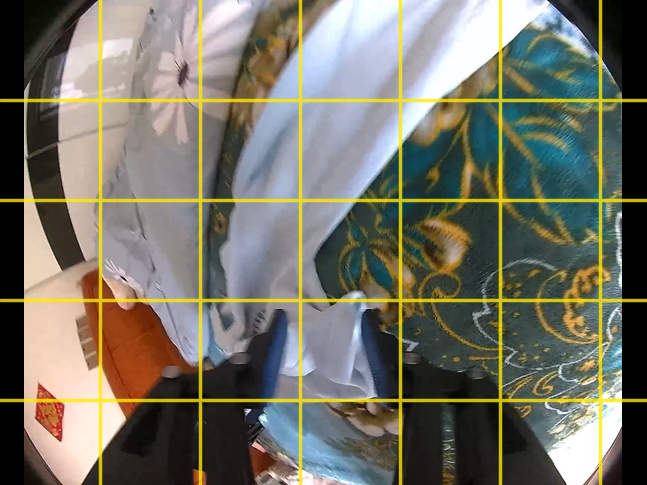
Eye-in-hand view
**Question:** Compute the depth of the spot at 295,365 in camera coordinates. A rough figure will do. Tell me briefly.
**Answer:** 8 inches from the camera.

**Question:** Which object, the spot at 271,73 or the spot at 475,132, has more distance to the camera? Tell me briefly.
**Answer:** My answer is the spot at 271,73.

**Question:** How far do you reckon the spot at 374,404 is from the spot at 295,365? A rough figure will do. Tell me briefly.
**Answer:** Somewhere around 4 inches.

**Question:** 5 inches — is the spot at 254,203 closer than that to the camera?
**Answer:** no

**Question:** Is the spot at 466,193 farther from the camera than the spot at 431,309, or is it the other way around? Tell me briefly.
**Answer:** My answer is the spot at 431,309.

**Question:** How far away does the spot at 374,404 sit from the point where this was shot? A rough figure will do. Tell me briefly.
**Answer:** It's about 8 inches away.

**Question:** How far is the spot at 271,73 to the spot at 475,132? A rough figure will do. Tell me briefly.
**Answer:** It's about 7 inches.

